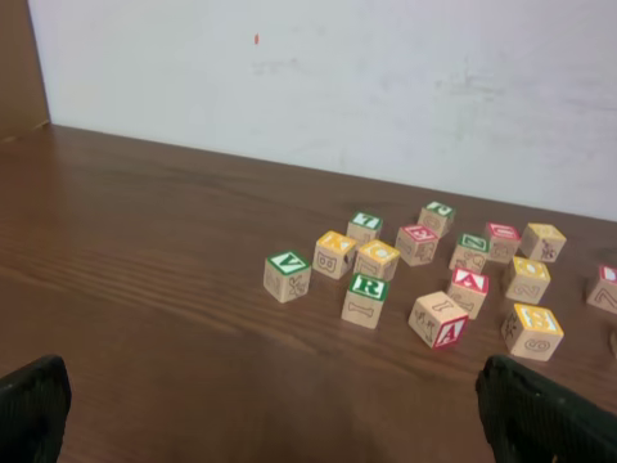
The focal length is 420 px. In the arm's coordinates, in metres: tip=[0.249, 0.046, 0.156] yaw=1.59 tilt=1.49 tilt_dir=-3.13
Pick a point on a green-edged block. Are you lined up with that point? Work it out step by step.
Green-edged block: at (368, 287)
Spot straight below the gripper: below the image
Gap right in the image ~ 0.094 m
Gap up in the image ~ 0.207 m
Image right, in the arm's axes = (cos(yaw), sin(yaw)) = (cos(1.59), sin(1.59)) = (-0.019, 1.000)
Image up, in the arm's axes = (-sin(yaw), cos(yaw)) = (-1.000, -0.019)
Move = gap right * image right + gap up * image up = 0.094 * (-0.019, 1.000) + 0.207 * (-1.000, -0.019) = (-0.209, 0.090) m
Target = tip + move = (0.249, 0.046) + (-0.209, 0.090) = (0.040, 0.136) m
Length of the move = sqrt((-0.209)**2 + 0.090**2) = 0.228 m
Lined up (within 0.02 m)? 0.228 >= 0.02, so no
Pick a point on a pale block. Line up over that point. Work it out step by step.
Pale block: at (286, 264)
Spot straight below the gripper: below the image
Gap right in the image ~ 0.026 m
Gap up in the image ~ 0.233 m
Image right, in the arm's axes = (cos(yaw), sin(yaw)) = (cos(1.59), sin(1.59)) = (-0.019, 1.000)
Image up, in the arm's axes = (-sin(yaw), cos(yaw)) = (-1.000, -0.019)
Move = gap right * image right + gap up * image up = 0.026 * (-0.019, 1.000) + 0.233 * (-1.000, -0.019) = (-0.233, 0.022) m
Target = tip + move = (0.249, 0.046) + (-0.233, 0.022) = (0.016, 0.068) m
Length of the move = sqrt((-0.233)**2 + 0.022**2) = 0.234 m
Lined up before the move (within 0.02 m)? 0.234 >= 0.02, so no
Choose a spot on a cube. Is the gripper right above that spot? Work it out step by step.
Cube: at (531, 328)
Spot straight below the gripper: below the image
Gap right in the image ~ 0.213 m
Gap up in the image ~ 0.170 m
Image right, in the arm's axes = (cos(yaw), sin(yaw)) = (cos(1.59), sin(1.59)) = (-0.019, 1.000)
Image up, in the arm's axes = (-sin(yaw), cos(yaw)) = (-1.000, -0.019)
Move = gap right * image right + gap up * image up = 0.213 * (-0.019, 1.000) + 0.170 * (-1.000, -0.019) = (-0.174, 0.210) m
Target = tip + move = (0.249, 0.046) + (-0.174, 0.210) = (0.075, 0.256) m
Length of the move = sqrt((-0.174)**2 + 0.210**2) = 0.273 m
Lined up (within 0.02 m)? 0.273 >= 0.02, so no
